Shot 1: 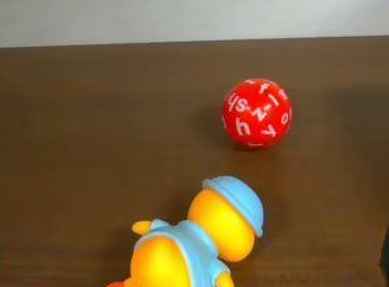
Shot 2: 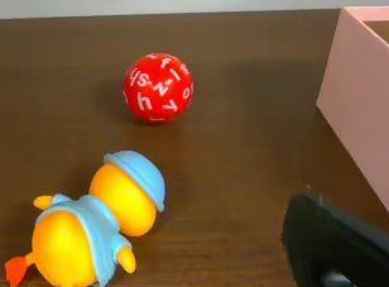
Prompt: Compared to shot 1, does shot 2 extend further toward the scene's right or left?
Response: Right.

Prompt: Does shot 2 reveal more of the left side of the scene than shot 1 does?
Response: No.

